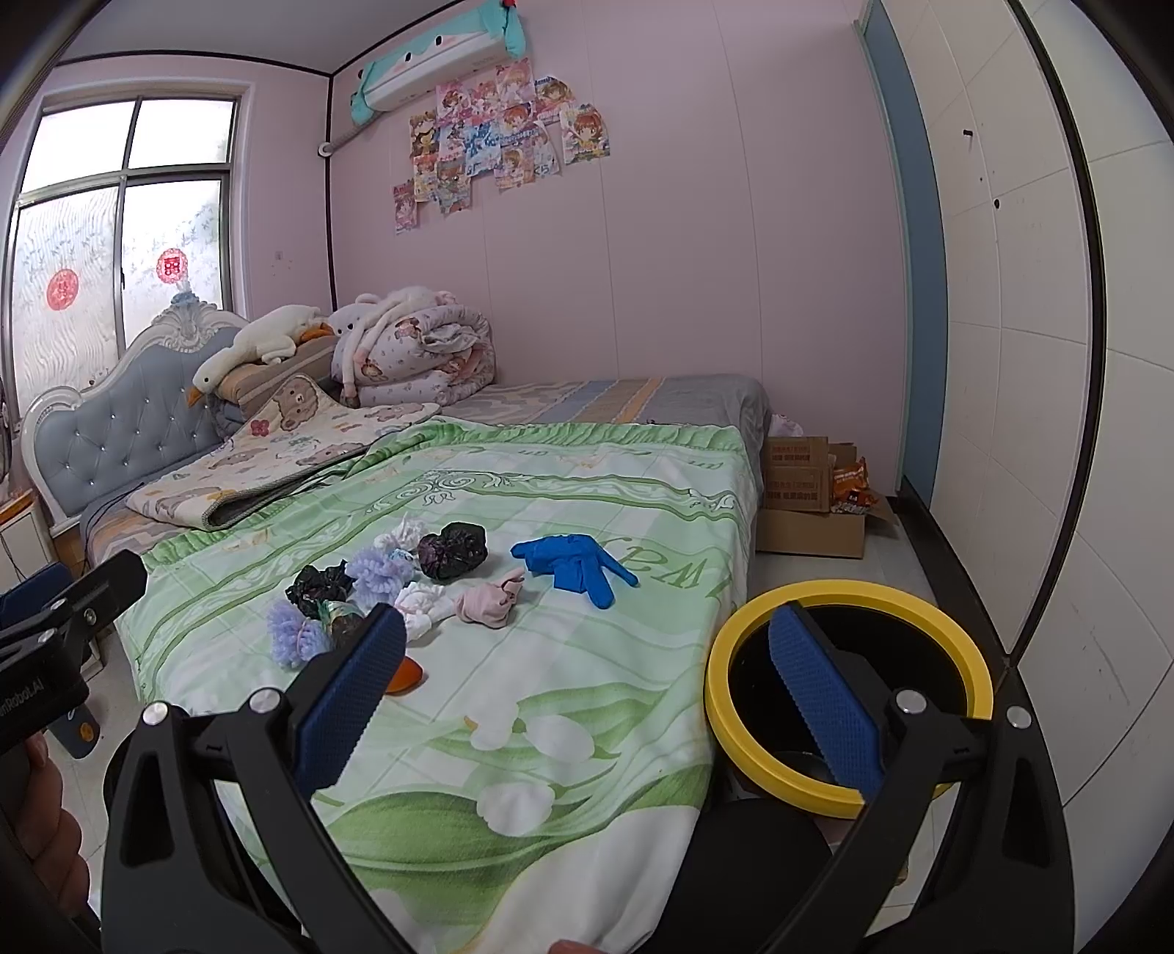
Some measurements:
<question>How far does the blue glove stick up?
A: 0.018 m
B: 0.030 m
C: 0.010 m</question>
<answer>B</answer>
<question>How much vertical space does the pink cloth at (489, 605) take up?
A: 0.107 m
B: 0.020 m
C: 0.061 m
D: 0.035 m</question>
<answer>D</answer>
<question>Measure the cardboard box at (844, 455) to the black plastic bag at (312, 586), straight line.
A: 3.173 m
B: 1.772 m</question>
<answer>B</answer>
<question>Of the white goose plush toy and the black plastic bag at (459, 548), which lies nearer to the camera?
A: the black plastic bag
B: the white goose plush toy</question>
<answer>A</answer>
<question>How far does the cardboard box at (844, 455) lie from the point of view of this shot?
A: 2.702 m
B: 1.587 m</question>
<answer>B</answer>
